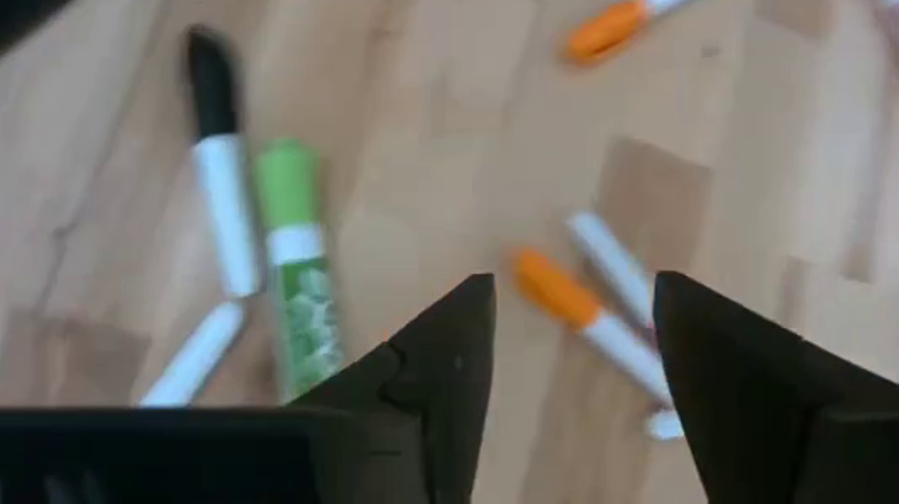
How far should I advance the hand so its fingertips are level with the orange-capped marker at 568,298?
7.5 cm
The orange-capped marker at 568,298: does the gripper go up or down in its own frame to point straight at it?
down
